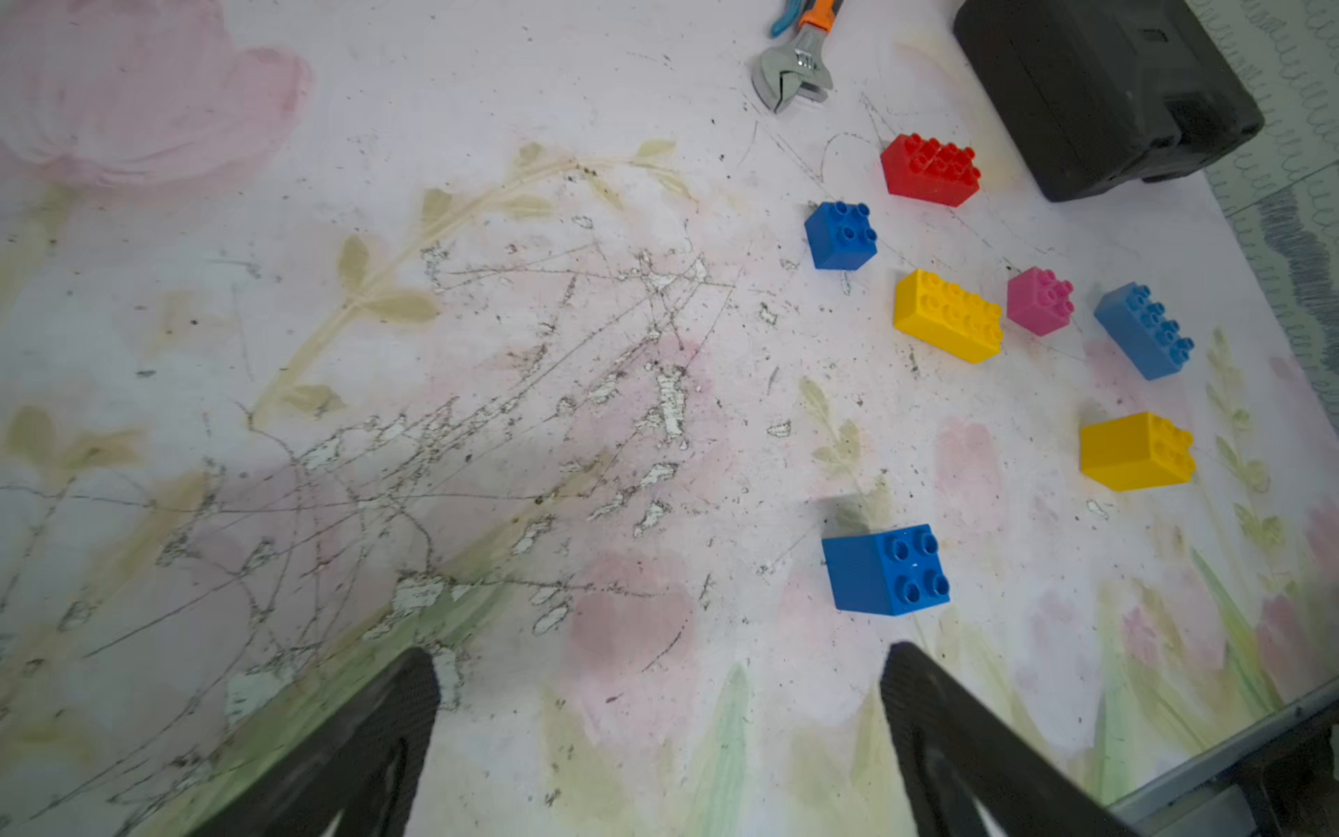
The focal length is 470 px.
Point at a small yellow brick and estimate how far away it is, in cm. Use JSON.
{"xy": [941, 315], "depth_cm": 28.3}
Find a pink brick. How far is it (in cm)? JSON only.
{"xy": [1039, 294], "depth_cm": 31.6}
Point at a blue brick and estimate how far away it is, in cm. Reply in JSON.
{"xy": [886, 573], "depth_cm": 20.0}
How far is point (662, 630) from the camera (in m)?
0.202
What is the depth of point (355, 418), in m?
0.189
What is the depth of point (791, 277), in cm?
28.1
